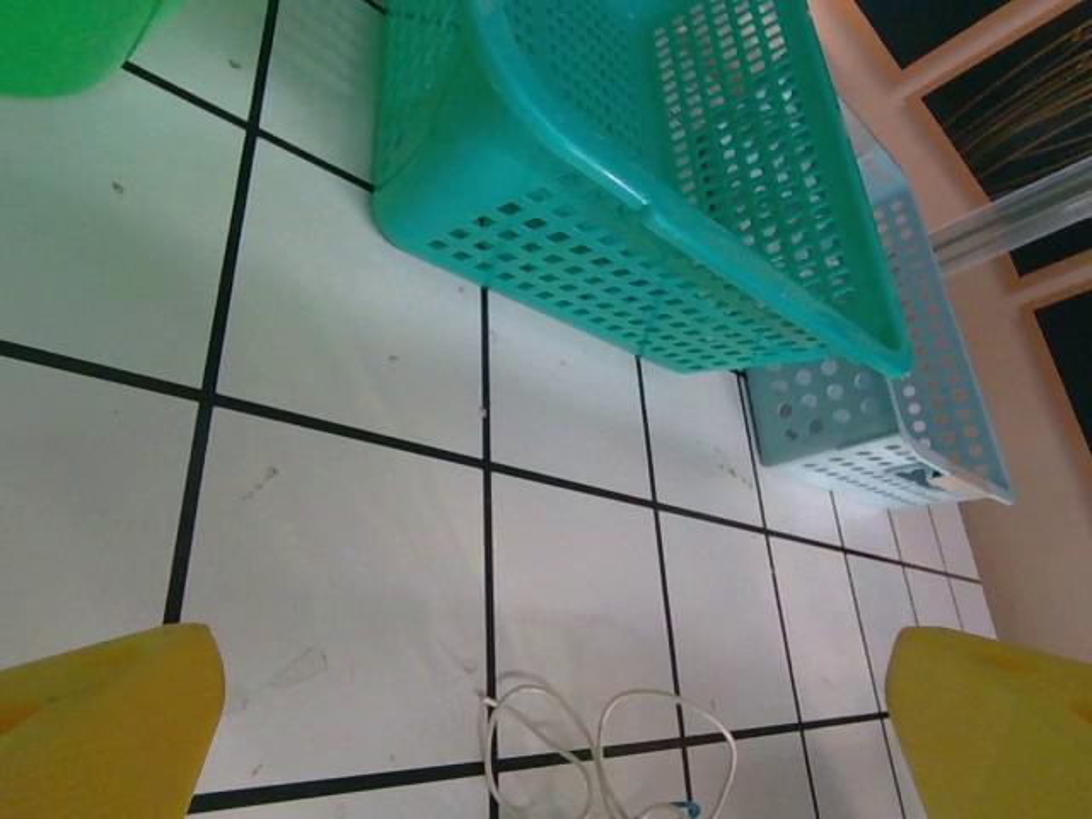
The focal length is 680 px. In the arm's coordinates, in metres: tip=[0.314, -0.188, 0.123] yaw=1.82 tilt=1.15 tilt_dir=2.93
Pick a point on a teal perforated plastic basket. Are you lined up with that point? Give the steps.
Teal perforated plastic basket: at (551, 120)
Spot straight below the gripper: (229, 707)
Gap right in the picture ≈ 0.005 m
Gap up in the picture ≈ 0.120 m
Picture right, in the arm's axes = (cos(yaw), sin(yaw)) = (cos(1.82), sin(1.82)) = (-0.247, 0.969)
Picture up, in the arm's axes = (-sin(yaw), cos(yaw)) = (-0.969, -0.247)
Move = gap right × picture right + gap up × picture up = 0.005 × (-0.247, 0.969) + 0.120 × (-0.969, -0.247) = (-0.118, -0.025) m
Goal = tip + move = (0.314, -0.188) + (-0.118, -0.025) = (0.196, -0.213) m
Distance to move = √((-0.118)² + (-0.025)²) = 0.121 m
Lined up (within 0.02 m)? 0.121 ≥ 0.02, so no
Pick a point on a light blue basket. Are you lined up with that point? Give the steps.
Light blue basket: at (905, 442)
Spot straight below the gripper: (229, 707)
Gap right in the picture ≈ 0.272 m
Gap up in the picture ≈ 0.132 m
Picture right, in the arm's axes = (cos(yaw), sin(yaw)) = (cos(1.82), sin(1.82)) = (-0.247, 0.969)
Picture up, in the arm's axes = (-sin(yaw), cos(yaw)) = (-0.969, -0.247)
Move = gap right × picture right + gap up × picture up = 0.272 × (-0.247, 0.969) + 0.132 × (-0.969, -0.247) = (-0.195, 0.231) m
Goal = tip + move = (0.314, -0.188) + (-0.195, 0.231) = (0.119, 0.043) m
Distance to move = √((-0.195)² + 0.231²) = 0.302 m
Lined up (within 0.02 m)? 0.302 ≥ 0.02, so no
